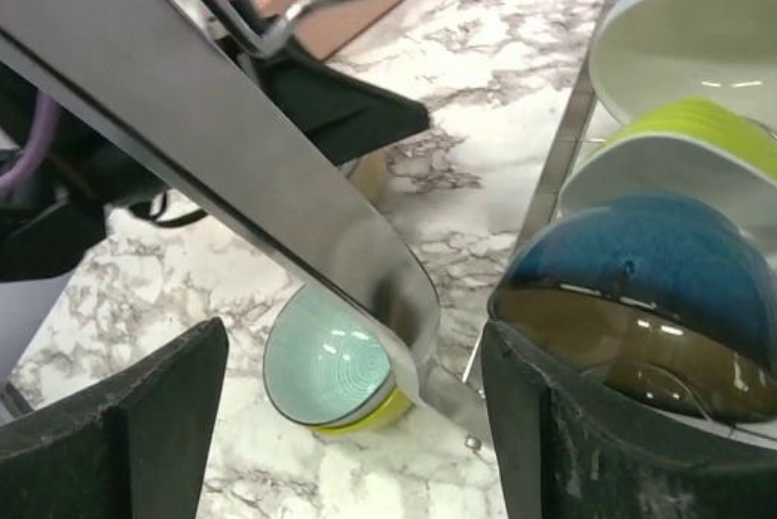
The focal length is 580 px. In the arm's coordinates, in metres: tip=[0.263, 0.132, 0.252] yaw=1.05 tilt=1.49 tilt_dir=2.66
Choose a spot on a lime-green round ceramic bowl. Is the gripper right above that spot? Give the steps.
Lime-green round ceramic bowl: at (690, 149)
Going straight down, the gripper lands at: (596, 506)
Error right in the image ≈ 0.097 m
Error up in the image ≈ 0.105 m
Image right, in the arm's axes = (cos(yaw), sin(yaw)) = (cos(1.05), sin(1.05)) = (0.498, 0.867)
Image up, in the arm's axes = (-sin(yaw), cos(yaw)) = (-0.867, 0.498)
Move = error right × image right + error up × image up = 0.097 × (0.498, 0.867) + 0.105 × (-0.867, 0.498) = (-0.043, 0.136) m
Target = tip + move = (0.263, 0.132) + (-0.043, 0.136) = (0.220, 0.268) m
Distance to move = √((-0.043)² + 0.136²) = 0.143 m
Lined up (within 0.02 m)? 0.143 ≥ 0.02, so no
